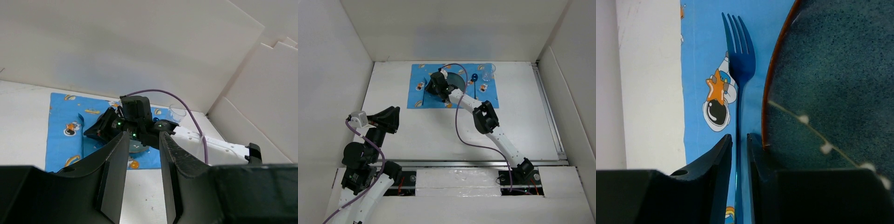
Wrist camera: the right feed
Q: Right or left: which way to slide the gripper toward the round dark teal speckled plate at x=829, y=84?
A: Right
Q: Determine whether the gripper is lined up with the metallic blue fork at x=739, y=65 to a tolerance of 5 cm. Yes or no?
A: Yes
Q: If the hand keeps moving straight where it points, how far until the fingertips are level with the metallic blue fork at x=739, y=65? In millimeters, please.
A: About 48 mm
